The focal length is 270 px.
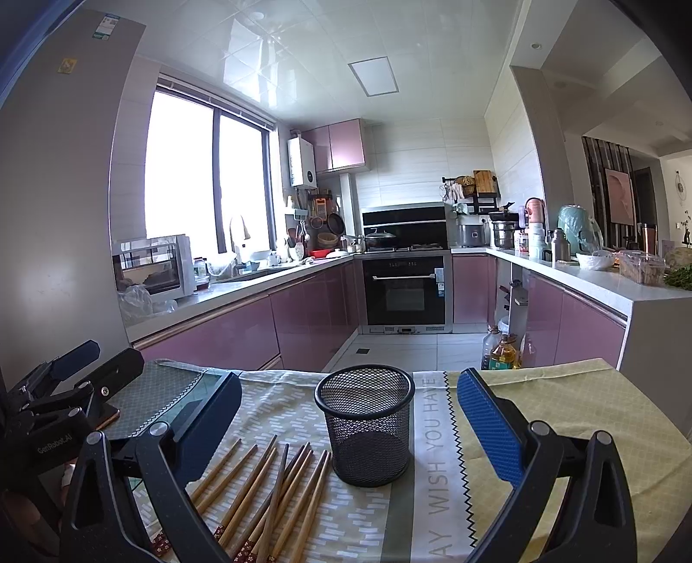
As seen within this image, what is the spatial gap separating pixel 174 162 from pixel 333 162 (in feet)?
5.624

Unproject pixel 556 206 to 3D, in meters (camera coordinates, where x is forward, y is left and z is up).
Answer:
(1.248, -1.358, 0.603)

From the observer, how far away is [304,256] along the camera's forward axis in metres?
2.520

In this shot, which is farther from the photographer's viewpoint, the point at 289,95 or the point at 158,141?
the point at 289,95

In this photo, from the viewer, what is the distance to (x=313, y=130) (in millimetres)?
2524

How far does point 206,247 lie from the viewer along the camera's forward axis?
5.312ft

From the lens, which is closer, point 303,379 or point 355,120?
point 303,379

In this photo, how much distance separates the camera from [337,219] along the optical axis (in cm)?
289.9

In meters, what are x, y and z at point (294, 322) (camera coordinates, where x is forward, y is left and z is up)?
(1.443, 0.293, -0.127)

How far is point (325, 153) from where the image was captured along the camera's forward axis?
8.380 ft

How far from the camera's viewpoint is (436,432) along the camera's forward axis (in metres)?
0.271

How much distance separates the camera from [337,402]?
245mm

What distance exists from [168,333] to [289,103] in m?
2.240

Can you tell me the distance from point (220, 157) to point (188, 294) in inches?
54.20

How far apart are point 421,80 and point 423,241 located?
5.195ft

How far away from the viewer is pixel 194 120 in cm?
133.5

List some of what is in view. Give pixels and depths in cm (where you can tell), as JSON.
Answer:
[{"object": "oven", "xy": [405, 290], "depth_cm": 239.1}, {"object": "black mesh cup", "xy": [366, 427]}]

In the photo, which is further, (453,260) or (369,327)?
(369,327)
